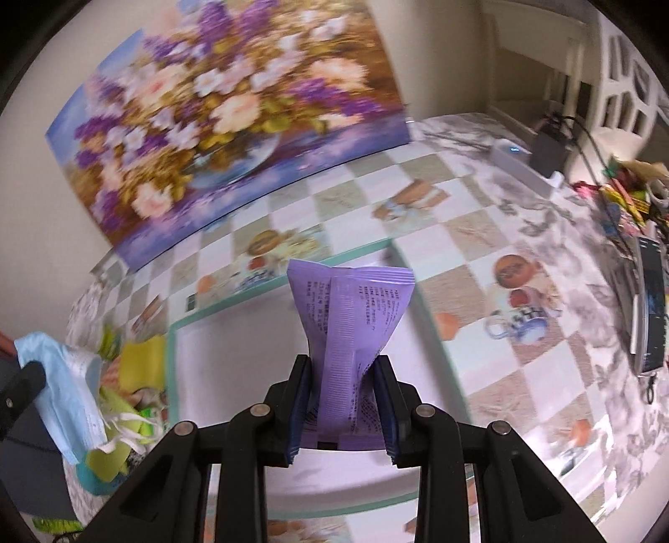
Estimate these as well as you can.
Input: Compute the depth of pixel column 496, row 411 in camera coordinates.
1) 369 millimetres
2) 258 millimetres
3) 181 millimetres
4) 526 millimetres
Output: 3) 181 millimetres
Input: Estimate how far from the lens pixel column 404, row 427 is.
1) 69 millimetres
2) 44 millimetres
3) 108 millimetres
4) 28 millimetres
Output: 1) 69 millimetres
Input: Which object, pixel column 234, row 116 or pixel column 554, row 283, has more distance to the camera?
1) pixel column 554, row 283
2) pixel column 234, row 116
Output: 2) pixel column 234, row 116
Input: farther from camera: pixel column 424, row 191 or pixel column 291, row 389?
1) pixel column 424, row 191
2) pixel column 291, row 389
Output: 1) pixel column 424, row 191
